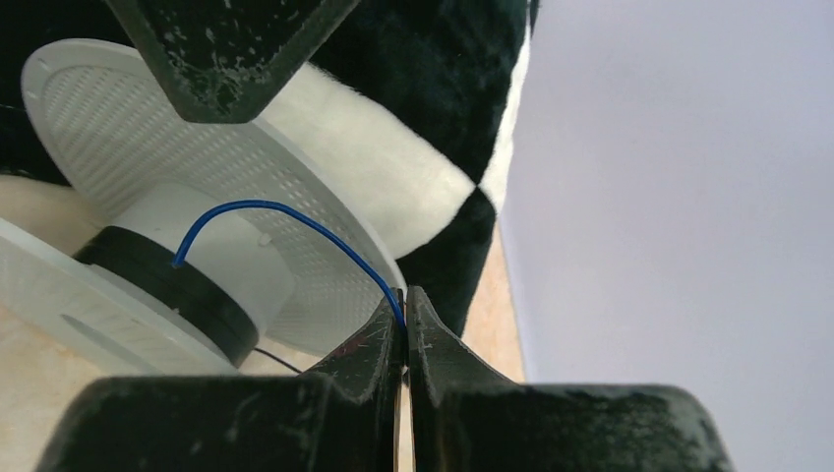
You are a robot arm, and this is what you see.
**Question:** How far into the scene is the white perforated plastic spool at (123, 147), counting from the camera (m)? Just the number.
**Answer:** 0.176

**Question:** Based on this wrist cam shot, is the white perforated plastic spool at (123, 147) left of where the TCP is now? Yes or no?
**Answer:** Yes.

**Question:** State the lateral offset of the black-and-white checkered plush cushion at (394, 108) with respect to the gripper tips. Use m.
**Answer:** left 0.007

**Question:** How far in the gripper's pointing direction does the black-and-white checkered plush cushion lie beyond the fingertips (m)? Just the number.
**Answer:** 0.108

